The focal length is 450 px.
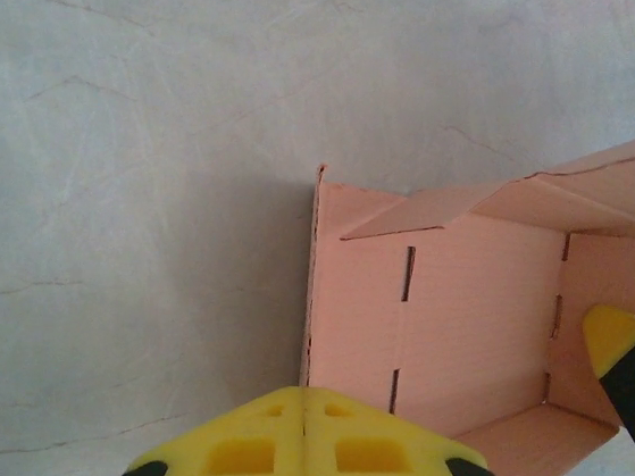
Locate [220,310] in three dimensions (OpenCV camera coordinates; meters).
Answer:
(-0.025, 0.019, 0.115)

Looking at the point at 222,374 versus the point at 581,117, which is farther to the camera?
the point at 581,117

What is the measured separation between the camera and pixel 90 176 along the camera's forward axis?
9.1 cm

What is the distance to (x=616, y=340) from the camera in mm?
217

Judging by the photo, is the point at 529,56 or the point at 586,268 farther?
the point at 586,268

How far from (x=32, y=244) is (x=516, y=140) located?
0.205 metres

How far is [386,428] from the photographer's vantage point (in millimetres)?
72

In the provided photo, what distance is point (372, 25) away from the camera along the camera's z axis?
0.144 meters

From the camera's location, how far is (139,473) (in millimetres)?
60

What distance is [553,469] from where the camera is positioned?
0.185 meters

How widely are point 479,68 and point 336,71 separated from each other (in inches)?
3.31

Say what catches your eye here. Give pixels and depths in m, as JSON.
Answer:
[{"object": "box floor", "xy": [477, 311], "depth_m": 0.196}, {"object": "upright end wall", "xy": [315, 277], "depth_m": 0.130}]

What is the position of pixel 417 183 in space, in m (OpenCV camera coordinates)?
(0.037, -0.020, 0.166)

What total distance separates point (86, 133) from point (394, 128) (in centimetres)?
10.0

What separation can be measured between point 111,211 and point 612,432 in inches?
9.98

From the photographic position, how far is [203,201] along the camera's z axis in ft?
0.359

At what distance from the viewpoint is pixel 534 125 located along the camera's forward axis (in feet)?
0.741
